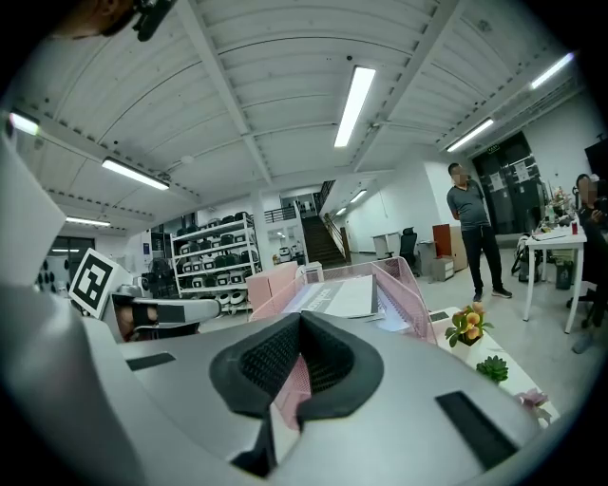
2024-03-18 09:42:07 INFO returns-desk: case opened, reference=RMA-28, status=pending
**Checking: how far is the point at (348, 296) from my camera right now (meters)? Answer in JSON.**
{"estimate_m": 0.29}

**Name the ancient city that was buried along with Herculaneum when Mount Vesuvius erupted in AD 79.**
The city was Pompeii.

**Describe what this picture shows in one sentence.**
A fisheye view over a gripper shows a pink mesh tray holding papers and some small plants on a table, in a large white room with shelves, a staircase and people in the background.

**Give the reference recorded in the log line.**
RMA-28

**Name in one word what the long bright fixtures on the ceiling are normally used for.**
Lighting

